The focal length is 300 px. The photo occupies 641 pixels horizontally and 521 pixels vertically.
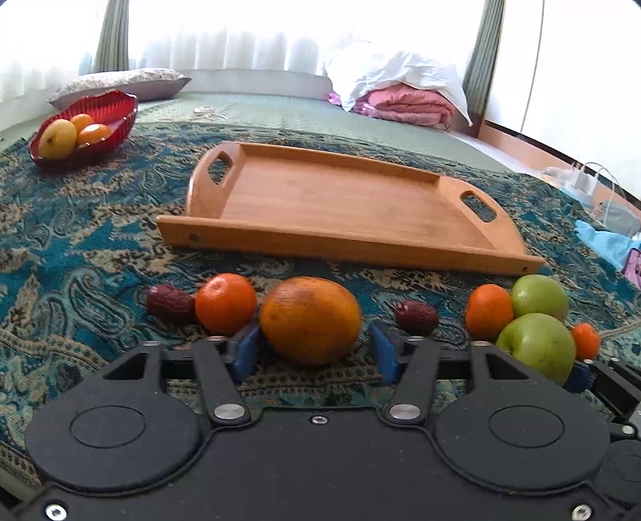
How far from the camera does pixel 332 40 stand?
1346 mm

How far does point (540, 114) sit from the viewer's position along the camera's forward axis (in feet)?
3.359

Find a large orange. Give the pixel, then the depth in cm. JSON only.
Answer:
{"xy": [311, 319], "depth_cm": 13.0}

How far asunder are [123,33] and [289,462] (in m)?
1.911

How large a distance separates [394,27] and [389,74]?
506 millimetres

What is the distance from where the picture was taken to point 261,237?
0.711 ft

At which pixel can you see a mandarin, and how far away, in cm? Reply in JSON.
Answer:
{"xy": [225, 303], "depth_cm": 14.9}

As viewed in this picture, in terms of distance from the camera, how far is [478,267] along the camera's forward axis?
251 millimetres

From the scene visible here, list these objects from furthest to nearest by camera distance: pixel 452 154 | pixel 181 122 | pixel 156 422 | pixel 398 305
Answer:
pixel 452 154, pixel 181 122, pixel 398 305, pixel 156 422

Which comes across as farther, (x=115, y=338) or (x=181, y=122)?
(x=181, y=122)

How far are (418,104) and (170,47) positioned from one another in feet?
4.572

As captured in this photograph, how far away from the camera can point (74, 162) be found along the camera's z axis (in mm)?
321

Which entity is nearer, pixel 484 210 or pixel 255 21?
pixel 484 210

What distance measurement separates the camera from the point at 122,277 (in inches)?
6.92

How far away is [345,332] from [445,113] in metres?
1.504

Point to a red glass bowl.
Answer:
(86, 124)

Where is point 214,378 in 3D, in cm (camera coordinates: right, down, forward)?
(-2.9, 3.5, 7.3)

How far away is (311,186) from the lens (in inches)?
13.71

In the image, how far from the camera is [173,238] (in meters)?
0.211

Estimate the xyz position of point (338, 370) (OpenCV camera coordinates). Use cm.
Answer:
(1.0, 6.2, 14.9)

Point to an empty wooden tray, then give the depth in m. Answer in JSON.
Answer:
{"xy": [341, 196], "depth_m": 0.338}
